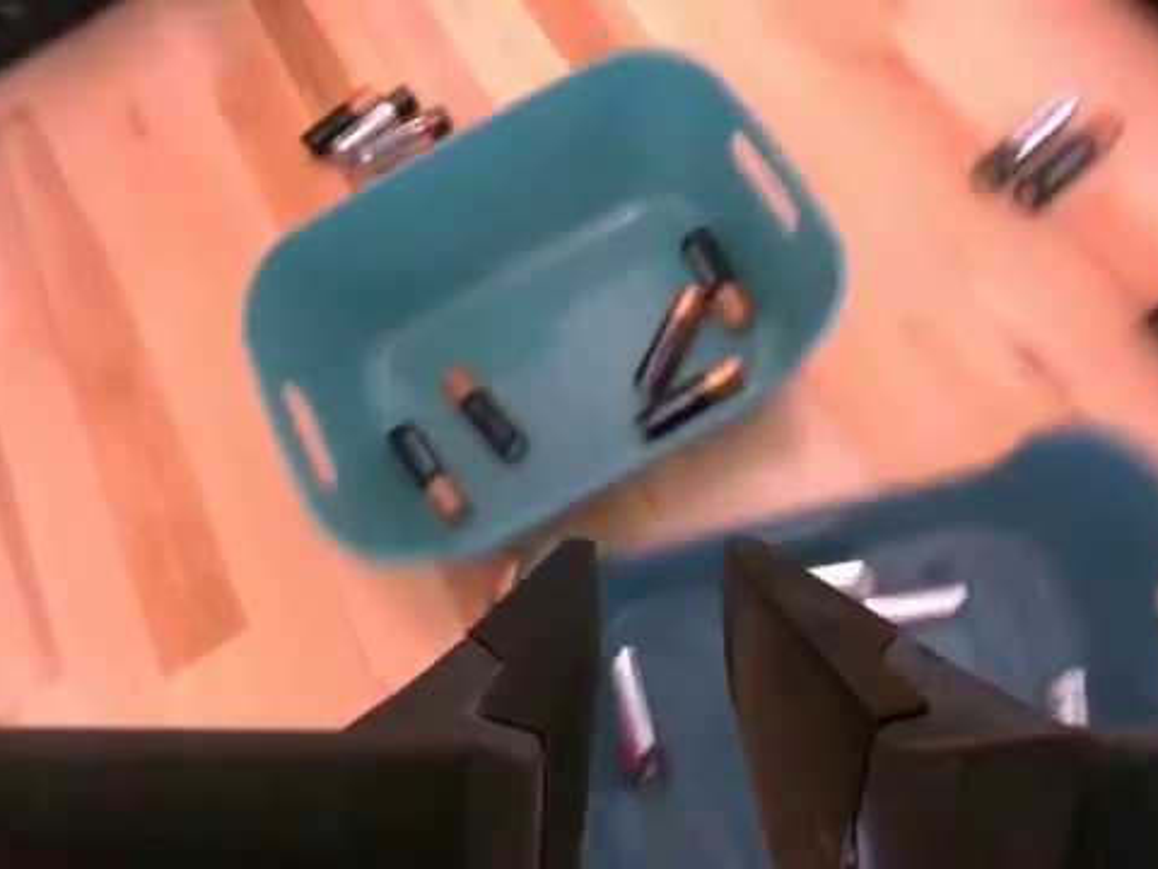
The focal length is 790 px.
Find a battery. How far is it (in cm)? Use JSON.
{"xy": [635, 725], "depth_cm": 28.8}
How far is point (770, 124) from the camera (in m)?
0.37
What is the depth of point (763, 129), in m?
0.28
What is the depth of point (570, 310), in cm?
35.7
